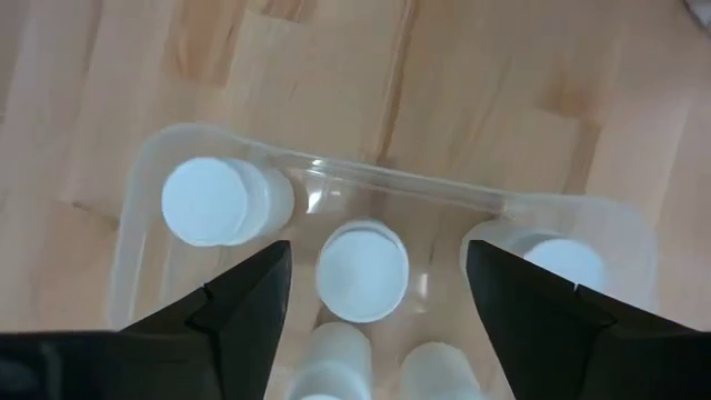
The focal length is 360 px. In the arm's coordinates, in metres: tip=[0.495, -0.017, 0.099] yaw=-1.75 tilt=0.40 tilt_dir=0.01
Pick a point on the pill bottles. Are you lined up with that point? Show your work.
Pill bottles: pixel (361, 272)
Spot straight below the gripper: (386, 250)
Gap right in the image ≈ -0.010 m
Gap up in the image ≈ -0.009 m
Image right, in the arm's axes = (cos(yaw), sin(yaw)) = (cos(-1.75), sin(-1.75)) = (-0.178, -0.984)
Image up, in the arm's axes = (-sin(yaw), cos(yaw)) = (0.984, -0.178)
Move = gap right × image right + gap up × image up = -0.010 × (-0.178, -0.984) + (-0.009) × (0.984, -0.178) = (-0.007, 0.011) m
New position = tip + move = (0.495, -0.017) + (-0.007, 0.011) = (0.488, -0.006) m
Distance to move = √((-0.007)² + 0.011²) = 0.013 m
Lined up (within 0.02 m)? 0.013 < 0.02, so yes
